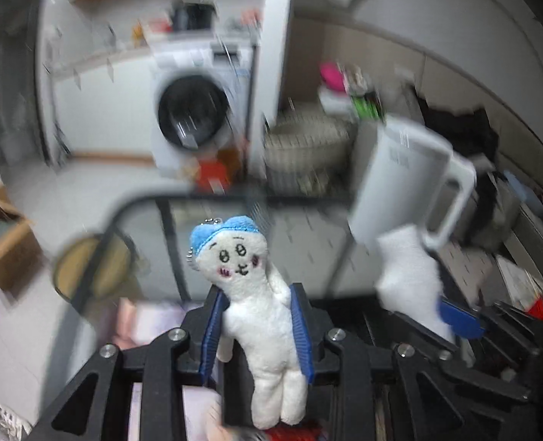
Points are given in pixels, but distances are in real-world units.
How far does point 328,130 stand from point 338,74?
41.6cm

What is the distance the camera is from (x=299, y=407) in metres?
0.087

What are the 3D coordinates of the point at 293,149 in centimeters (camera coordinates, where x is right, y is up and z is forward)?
(9.9, 31.6, 101.0)

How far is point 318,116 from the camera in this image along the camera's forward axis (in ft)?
4.324

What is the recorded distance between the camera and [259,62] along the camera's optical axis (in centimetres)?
103.0

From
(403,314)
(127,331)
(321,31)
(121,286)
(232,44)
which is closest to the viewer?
(403,314)

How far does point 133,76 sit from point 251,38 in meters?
0.804

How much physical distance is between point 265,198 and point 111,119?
5.130 ft

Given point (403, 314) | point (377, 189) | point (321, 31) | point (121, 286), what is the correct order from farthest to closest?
point (321, 31)
point (377, 189)
point (121, 286)
point (403, 314)

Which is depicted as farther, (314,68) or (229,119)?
(314,68)

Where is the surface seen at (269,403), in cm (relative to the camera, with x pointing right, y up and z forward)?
(0.1, -8.6, 8.6)

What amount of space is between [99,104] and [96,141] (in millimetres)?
324

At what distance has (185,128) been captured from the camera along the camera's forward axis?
4.052 ft

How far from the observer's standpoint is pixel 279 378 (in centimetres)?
9.2

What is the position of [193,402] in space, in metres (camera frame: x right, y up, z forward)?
(-0.077, -0.186, 0.176)

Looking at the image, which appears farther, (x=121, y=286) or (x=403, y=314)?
(x=121, y=286)

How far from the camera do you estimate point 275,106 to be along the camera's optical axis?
1.165 metres

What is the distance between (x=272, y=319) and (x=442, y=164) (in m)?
0.350

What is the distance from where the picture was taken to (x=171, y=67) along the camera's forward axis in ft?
3.320

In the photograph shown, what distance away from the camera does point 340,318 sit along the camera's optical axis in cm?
24.6

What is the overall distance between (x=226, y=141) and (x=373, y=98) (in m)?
1.002

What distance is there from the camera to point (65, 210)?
1.023m

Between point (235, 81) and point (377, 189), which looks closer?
point (377, 189)
